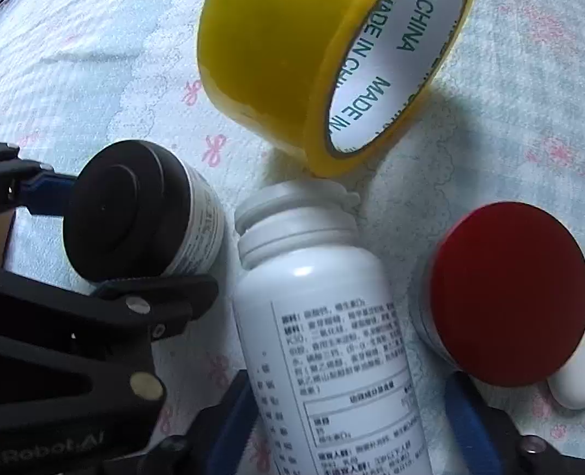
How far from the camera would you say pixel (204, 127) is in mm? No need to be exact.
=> From where the picture was taken, pixel (204, 127) is about 147 mm away.
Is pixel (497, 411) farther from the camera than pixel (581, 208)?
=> no
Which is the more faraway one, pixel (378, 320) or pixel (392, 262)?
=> Measured from the camera, the farther of pixel (378, 320) and pixel (392, 262) is pixel (392, 262).
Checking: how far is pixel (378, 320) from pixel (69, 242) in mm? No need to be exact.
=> The real-world distance between pixel (378, 320) and pixel (69, 242) is approximately 105 mm.
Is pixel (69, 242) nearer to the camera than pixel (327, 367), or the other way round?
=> Checking pixel (327, 367) against pixel (69, 242), the one with less depth is pixel (327, 367).
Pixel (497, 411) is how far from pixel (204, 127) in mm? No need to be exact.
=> Measured in 3D, the distance from pixel (204, 127) to pixel (497, 411) is 161 mm.
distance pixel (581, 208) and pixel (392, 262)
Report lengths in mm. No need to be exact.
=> distance from pixel (581, 208) to pixel (392, 262) is roughly 88 mm
